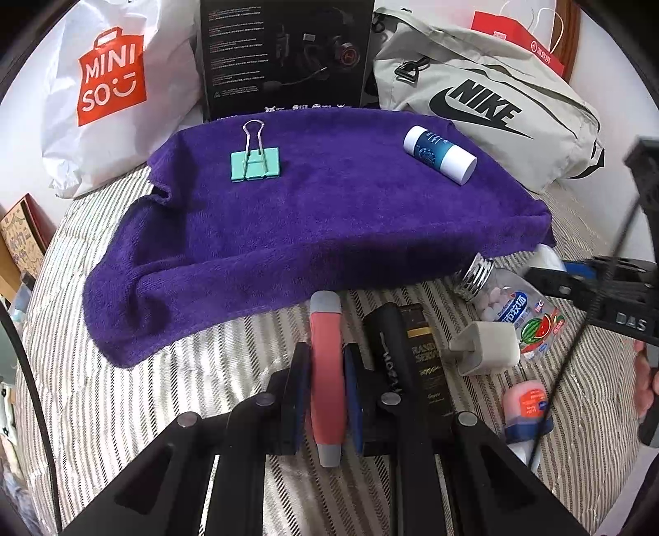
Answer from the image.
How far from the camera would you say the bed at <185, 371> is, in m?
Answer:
0.117
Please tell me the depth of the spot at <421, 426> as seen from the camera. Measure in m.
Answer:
0.062
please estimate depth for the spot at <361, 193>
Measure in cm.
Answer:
19.4
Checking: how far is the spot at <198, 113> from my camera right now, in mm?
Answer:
238
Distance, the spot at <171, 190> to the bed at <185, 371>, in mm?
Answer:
118
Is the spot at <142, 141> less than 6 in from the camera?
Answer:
Nope.
